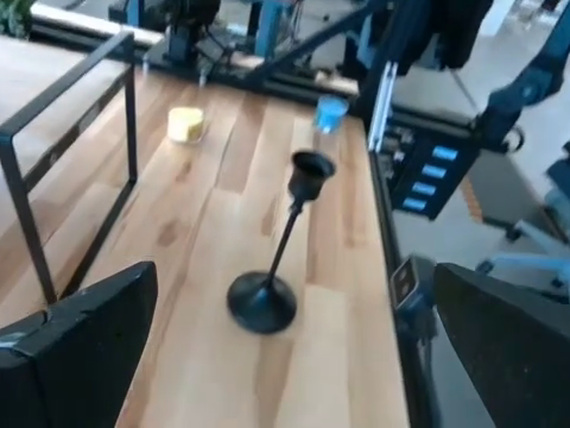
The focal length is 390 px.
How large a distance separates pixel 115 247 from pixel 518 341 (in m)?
0.38

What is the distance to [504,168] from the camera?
2.74m

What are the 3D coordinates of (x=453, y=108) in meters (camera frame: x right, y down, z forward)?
(1.284, -0.808, 3.042)

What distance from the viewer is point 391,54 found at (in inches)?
25.97

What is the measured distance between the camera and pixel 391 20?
63.5 centimetres

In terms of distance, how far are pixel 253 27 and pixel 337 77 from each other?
2.30 meters

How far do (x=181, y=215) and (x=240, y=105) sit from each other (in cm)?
30.8

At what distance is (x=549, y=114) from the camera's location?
3.51m

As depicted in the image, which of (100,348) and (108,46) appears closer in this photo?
(100,348)

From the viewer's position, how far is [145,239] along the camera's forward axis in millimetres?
399

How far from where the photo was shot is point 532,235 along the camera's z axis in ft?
6.64

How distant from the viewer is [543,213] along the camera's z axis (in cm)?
239.5

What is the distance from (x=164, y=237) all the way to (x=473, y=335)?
1.188 feet

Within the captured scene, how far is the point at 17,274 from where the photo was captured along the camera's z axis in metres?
0.33

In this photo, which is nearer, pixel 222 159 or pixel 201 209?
pixel 201 209

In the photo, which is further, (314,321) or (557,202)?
(557,202)

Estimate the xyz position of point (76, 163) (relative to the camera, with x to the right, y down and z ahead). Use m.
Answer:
(-0.259, -0.063, 0.460)

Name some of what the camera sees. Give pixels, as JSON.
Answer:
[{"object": "short holder", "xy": [274, 257]}]
